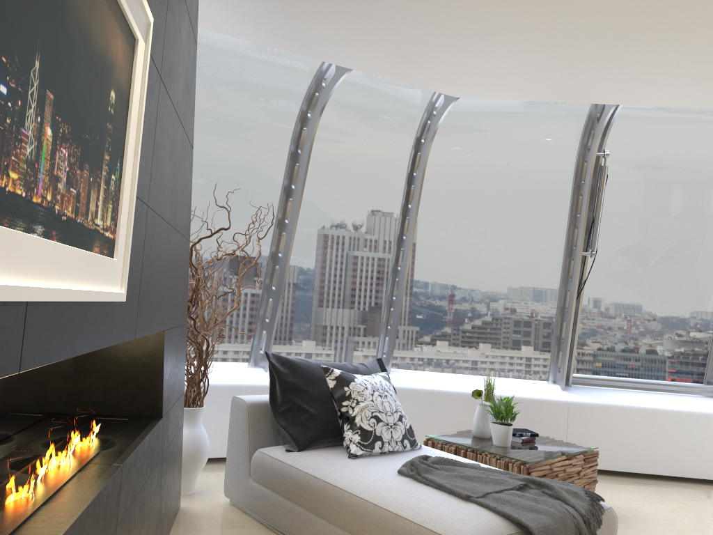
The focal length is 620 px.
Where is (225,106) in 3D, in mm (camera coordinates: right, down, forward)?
(-1027, -1262, 4856)

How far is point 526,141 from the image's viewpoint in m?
5.54

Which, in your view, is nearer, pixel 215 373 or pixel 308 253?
pixel 215 373

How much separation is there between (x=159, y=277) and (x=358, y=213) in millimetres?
3389

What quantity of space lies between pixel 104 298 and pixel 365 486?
1.99 m

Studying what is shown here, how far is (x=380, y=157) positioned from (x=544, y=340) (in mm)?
2376

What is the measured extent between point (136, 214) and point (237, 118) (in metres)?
3.25

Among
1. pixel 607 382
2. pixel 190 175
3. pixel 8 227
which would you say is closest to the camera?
pixel 8 227

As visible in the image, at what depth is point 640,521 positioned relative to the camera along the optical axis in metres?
4.25

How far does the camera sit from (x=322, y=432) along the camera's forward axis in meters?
3.72

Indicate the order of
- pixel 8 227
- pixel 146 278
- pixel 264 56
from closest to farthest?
1. pixel 8 227
2. pixel 146 278
3. pixel 264 56

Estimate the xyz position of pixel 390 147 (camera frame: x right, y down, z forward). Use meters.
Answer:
(0.30, -1.08, 5.57)

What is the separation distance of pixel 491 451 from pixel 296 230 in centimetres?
247

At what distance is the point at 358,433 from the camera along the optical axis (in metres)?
3.63

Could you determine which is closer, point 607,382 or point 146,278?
point 146,278

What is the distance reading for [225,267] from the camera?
523cm

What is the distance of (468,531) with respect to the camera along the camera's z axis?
8.39 feet

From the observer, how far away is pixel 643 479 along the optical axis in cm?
544

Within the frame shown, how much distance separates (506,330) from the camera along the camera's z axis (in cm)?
599

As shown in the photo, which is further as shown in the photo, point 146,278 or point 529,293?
point 529,293

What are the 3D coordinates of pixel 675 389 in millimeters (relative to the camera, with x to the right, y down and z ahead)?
(2987, 1139, 5789)

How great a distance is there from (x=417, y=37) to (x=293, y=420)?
7.84 feet

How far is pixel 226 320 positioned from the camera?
17.6 feet
